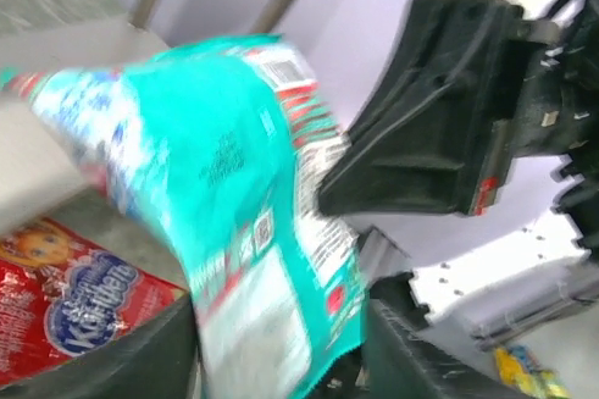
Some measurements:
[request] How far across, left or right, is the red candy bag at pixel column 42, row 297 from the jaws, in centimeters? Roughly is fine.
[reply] left 22
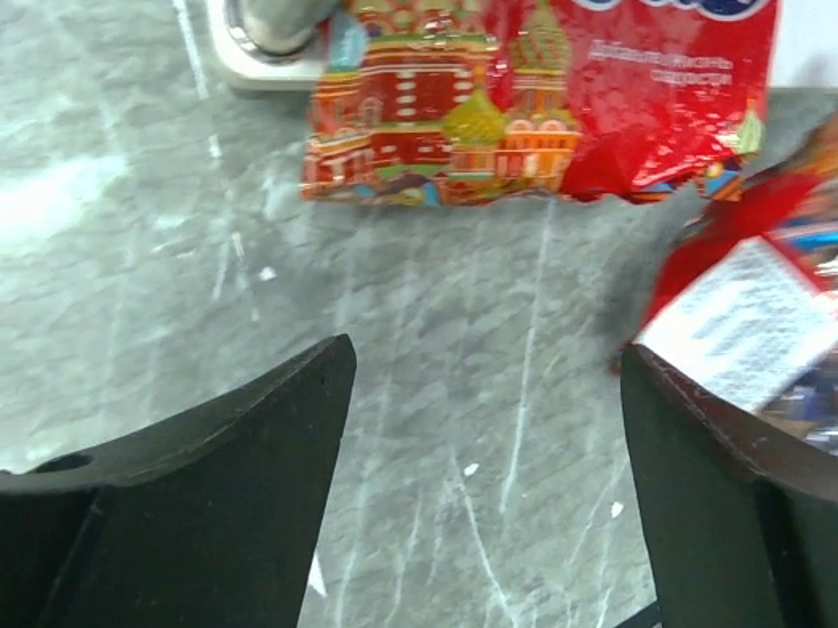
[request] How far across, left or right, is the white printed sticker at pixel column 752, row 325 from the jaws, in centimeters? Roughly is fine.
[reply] right 11
